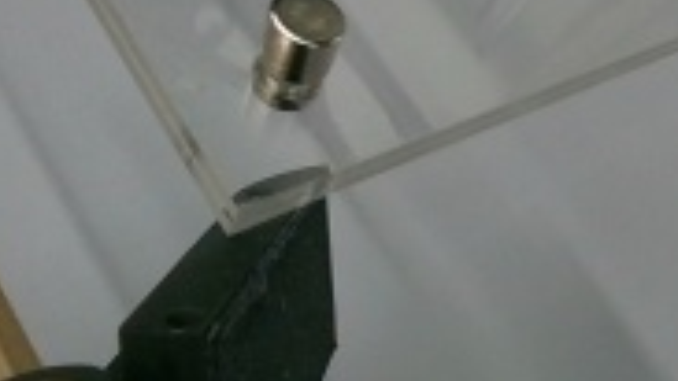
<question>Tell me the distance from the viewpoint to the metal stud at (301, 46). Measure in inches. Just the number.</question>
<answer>4.8</answer>
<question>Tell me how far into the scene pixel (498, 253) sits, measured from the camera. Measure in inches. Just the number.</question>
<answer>5.1</answer>
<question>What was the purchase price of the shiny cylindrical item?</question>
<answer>The photo cannot show its price.</answer>
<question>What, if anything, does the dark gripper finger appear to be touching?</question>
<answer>The corner of a clear sheet</answer>
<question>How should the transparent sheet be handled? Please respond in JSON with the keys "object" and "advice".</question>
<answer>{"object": "transparent sheet", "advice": "Hold it gently by its edges and avoid scraping or bending it, as its clear surface may scratch or crack."}</answer>
